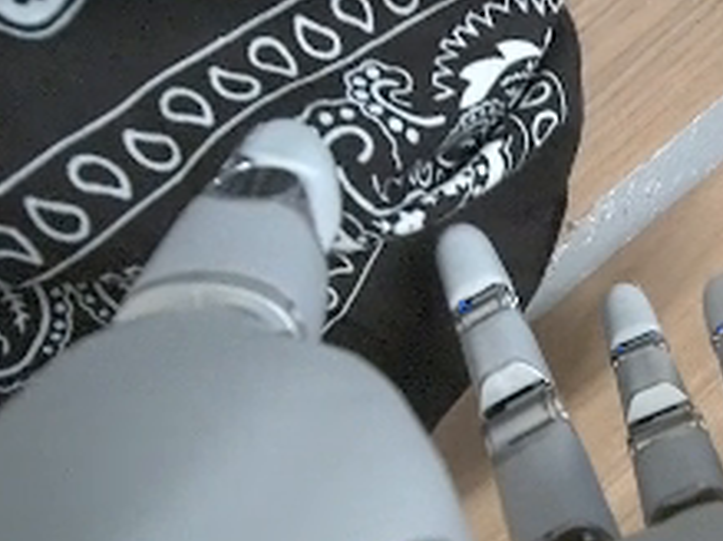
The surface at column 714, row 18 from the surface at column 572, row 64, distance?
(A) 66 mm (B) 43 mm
A
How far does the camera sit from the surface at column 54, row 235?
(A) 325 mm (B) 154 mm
B
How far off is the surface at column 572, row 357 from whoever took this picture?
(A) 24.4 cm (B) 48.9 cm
A
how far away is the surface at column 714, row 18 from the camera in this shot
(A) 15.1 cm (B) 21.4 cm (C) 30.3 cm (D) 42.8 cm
B
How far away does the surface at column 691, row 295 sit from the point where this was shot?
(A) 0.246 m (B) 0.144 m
A
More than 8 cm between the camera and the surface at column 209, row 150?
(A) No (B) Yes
B
